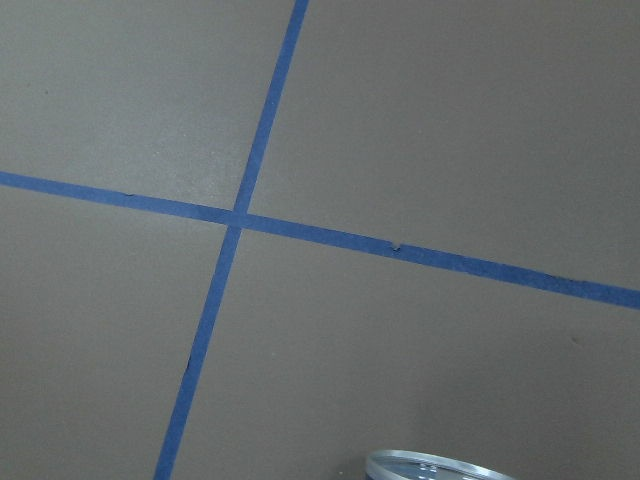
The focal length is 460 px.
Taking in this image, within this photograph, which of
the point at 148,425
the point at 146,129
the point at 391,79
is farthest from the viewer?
the point at 146,129

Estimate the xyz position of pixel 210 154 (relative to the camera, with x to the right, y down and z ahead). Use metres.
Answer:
(-0.075, -0.060, 0.318)

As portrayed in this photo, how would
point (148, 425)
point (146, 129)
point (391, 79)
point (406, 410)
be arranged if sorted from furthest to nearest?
1. point (146, 129)
2. point (391, 79)
3. point (148, 425)
4. point (406, 410)

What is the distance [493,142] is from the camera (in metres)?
0.28

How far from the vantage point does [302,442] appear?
0.26m

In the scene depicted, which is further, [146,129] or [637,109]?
[146,129]

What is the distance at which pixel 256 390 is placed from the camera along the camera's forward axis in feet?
0.89

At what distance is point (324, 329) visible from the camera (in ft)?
0.90

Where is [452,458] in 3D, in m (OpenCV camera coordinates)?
(0.069, 0.113, 0.243)

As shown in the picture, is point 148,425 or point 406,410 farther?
point 148,425

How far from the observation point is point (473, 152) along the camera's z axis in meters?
0.28

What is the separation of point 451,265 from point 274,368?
0.392 feet

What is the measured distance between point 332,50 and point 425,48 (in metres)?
0.06

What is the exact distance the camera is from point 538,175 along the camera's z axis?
273 millimetres

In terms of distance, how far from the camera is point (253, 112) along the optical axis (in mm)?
321

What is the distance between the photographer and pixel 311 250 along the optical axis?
28.7 cm

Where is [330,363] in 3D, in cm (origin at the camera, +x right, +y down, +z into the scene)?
(0.6, 7.0, 26.7)

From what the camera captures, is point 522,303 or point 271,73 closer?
point 522,303

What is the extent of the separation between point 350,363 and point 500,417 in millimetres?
84

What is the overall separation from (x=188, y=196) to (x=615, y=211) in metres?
0.26

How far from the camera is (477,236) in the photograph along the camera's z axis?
27.0 cm

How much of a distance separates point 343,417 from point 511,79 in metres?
0.23

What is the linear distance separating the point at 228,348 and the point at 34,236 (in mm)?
168
